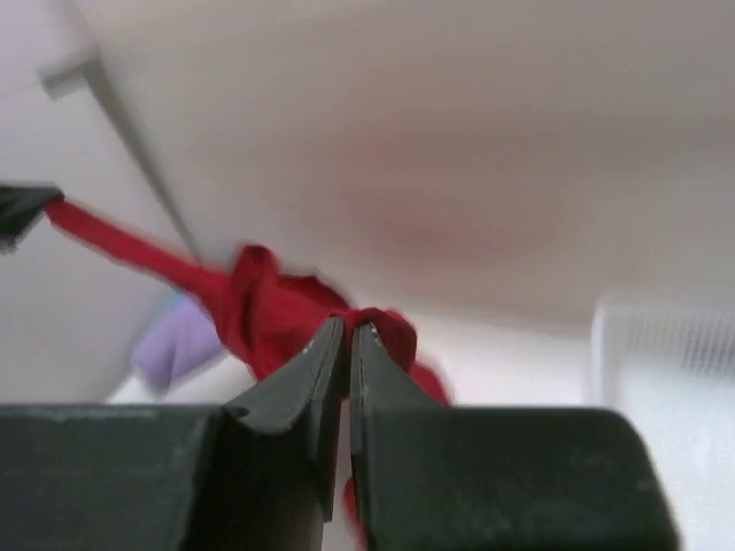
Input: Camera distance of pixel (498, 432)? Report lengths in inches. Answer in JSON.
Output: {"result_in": 1.3}
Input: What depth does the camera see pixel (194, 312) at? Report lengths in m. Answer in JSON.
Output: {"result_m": 1.007}
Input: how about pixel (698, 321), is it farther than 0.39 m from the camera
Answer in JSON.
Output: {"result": true}
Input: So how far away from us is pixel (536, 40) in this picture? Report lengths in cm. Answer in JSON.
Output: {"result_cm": 50.2}
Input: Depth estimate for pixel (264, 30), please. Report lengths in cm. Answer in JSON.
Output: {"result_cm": 63.6}
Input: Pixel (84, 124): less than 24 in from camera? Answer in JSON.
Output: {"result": false}
